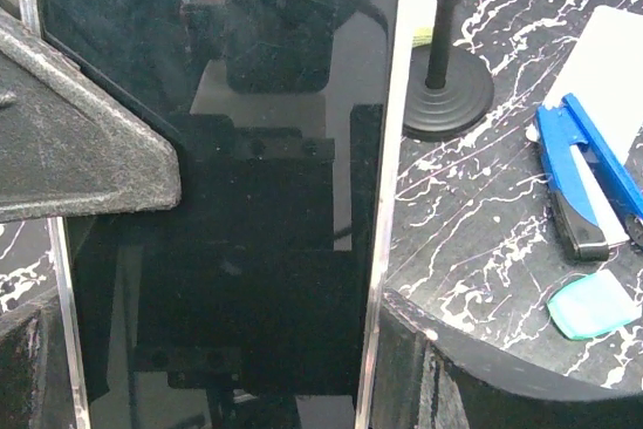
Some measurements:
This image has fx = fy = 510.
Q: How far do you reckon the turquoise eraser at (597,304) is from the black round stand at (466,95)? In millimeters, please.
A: Around 222 millimeters
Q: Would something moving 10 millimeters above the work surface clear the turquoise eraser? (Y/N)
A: N
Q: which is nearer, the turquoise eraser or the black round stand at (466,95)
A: The turquoise eraser
